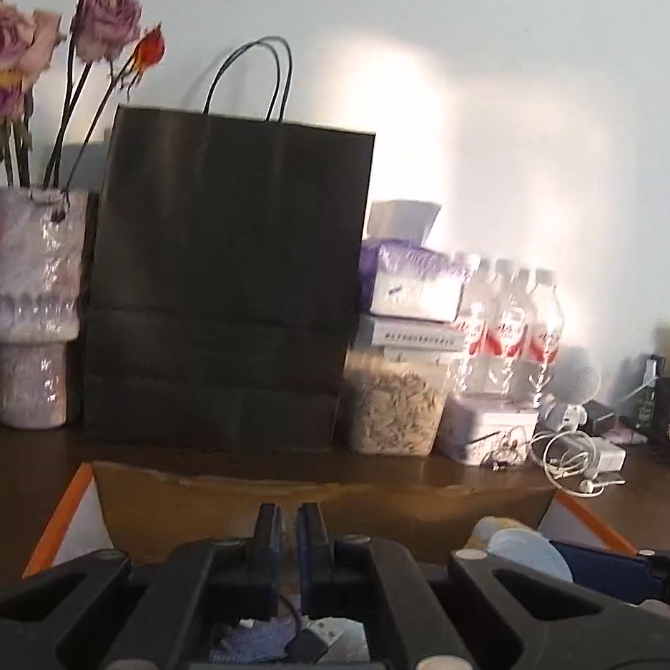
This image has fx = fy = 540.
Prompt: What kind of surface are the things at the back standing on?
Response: A dark brown tabletop

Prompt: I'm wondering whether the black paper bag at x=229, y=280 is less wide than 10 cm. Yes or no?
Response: No

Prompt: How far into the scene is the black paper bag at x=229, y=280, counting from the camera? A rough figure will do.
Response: Somewhere near 49 cm.

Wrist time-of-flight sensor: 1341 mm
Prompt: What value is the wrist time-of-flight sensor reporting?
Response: The wrist time-of-flight sensor reports 1341 mm.

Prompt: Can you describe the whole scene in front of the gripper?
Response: A black gripper points into an open box with orange edges, which has some assorted items inside. Behind it, a dark surface against a pale wall holds a vase of flowers, a large black paper bag, a pack of tissues on top of a clear container, several clear bottles and some white cables. Bright patches of light fall on the wall.

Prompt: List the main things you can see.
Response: Flowers, vase, paper bag, tissues, clear container, bottles, cables, open box, gripper

